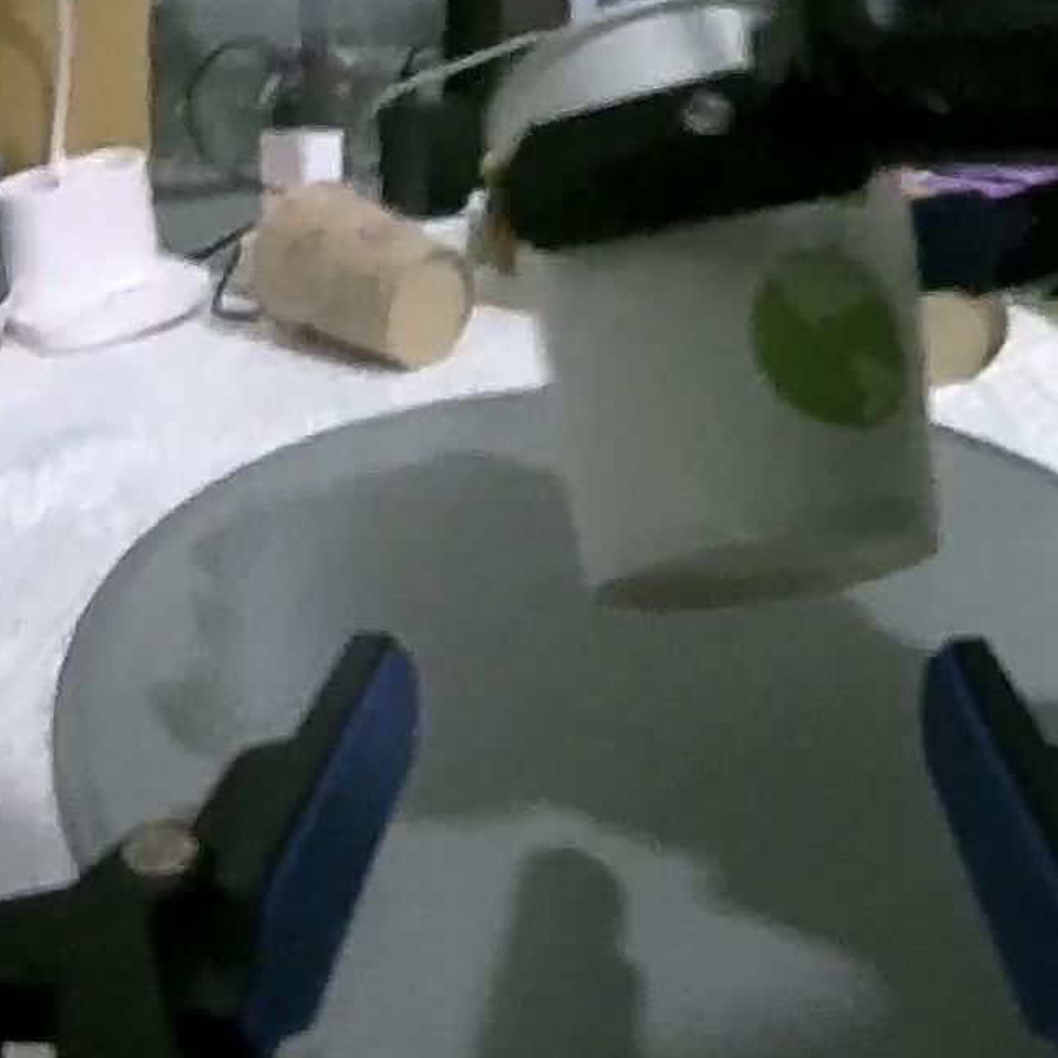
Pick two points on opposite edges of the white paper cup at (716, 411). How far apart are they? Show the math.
Real size ≈ 5.2 cm
Edge pixels: (556, 441), (922, 373)
Apparent size = √((922 - 556)² + (441 - 373)²) = 372 px
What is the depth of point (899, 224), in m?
0.14
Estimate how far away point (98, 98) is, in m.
0.46
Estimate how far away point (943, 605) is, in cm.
26.4
